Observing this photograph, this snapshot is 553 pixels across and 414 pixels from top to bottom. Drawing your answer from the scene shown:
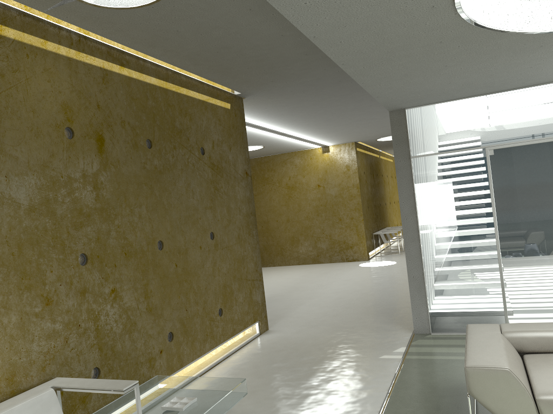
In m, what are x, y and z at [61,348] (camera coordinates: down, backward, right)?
(1.03, -3.47, -1.56)

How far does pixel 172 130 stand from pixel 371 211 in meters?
10.0

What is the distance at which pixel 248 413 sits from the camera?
4.01 metres

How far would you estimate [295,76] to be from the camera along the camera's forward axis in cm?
599

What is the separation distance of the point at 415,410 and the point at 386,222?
1313 centimetres

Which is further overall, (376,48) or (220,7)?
(220,7)

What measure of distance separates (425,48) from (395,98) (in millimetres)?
1623

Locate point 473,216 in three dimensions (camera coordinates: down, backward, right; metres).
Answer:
(0.11, -5.47, 2.25)

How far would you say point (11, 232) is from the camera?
319 centimetres

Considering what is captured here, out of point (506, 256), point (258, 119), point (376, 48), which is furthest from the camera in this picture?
point (258, 119)

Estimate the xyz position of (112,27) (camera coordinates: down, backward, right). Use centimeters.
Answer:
(-147, -390, -134)

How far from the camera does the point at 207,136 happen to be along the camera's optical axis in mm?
5734

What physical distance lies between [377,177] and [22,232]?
13474mm

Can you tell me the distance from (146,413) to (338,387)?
175 centimetres

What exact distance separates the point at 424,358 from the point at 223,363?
220 cm

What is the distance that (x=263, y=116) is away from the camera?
8289 millimetres

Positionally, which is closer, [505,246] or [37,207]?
[37,207]

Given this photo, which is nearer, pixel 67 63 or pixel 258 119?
pixel 67 63

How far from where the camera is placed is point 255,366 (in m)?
5.21

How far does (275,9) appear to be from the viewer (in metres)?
3.91

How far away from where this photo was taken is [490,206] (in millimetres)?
5392

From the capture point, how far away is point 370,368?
475 centimetres

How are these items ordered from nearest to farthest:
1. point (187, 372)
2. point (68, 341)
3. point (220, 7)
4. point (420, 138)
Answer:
point (68, 341) < point (220, 7) < point (187, 372) < point (420, 138)
